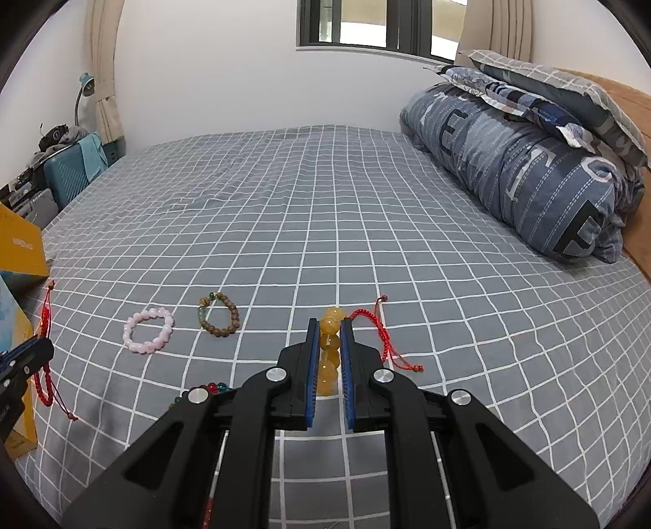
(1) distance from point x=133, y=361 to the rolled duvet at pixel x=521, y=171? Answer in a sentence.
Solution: As the crow flies, point x=133, y=361 to the rolled duvet at pixel x=521, y=171 is 69.1 cm.
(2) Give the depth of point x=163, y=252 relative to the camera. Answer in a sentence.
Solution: The depth at point x=163, y=252 is 36.4 cm.
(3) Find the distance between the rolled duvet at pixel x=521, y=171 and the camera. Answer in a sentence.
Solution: The distance between the lens and the rolled duvet at pixel x=521, y=171 is 37.5 cm.
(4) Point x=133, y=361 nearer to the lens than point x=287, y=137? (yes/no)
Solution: yes
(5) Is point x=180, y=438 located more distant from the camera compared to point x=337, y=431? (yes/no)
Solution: no
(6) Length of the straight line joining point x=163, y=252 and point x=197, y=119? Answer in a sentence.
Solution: Between point x=163, y=252 and point x=197, y=119, the distance is 89.5 cm.
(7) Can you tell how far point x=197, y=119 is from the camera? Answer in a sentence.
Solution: In camera coordinates, point x=197, y=119 has a depth of 89.0 cm.
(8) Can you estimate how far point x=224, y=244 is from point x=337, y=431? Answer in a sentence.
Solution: The Euclidean distance from point x=337, y=431 to point x=224, y=244 measures 32.7 cm.
